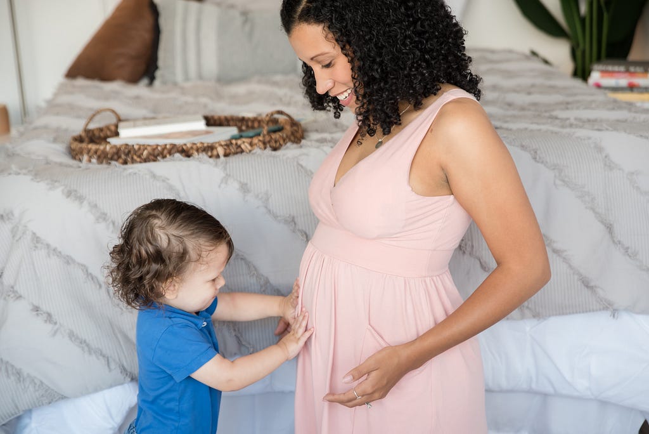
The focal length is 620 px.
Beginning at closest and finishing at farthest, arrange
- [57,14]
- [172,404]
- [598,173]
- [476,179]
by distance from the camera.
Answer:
[476,179] → [172,404] → [598,173] → [57,14]

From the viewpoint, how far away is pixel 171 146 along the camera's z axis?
1.41 metres

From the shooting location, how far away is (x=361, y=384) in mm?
904

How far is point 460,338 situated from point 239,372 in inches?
15.0

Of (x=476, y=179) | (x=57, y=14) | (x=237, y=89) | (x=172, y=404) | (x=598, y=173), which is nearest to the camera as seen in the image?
(x=476, y=179)

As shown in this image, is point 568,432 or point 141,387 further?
point 568,432

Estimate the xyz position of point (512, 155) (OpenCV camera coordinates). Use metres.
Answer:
(0.42, -0.14, 1.37)

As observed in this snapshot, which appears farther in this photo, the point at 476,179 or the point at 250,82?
the point at 250,82

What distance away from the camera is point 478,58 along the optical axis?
2809 millimetres

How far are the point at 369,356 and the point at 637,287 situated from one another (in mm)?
770

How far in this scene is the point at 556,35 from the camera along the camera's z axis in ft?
11.7

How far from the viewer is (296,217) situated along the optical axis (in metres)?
1.35

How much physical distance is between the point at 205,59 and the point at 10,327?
1.81 meters

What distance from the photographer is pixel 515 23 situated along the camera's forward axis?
369 cm

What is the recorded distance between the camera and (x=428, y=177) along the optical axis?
91 cm

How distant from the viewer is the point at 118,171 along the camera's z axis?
1.31 metres

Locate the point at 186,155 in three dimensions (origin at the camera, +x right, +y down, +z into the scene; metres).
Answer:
(-0.31, -0.14, 1.41)

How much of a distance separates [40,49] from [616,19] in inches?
123

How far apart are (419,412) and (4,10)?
10.5ft

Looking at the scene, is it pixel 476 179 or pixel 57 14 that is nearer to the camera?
pixel 476 179

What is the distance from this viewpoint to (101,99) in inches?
93.4

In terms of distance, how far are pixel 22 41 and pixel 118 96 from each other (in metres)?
1.31

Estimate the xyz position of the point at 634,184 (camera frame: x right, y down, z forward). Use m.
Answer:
(0.68, -0.07, 1.36)
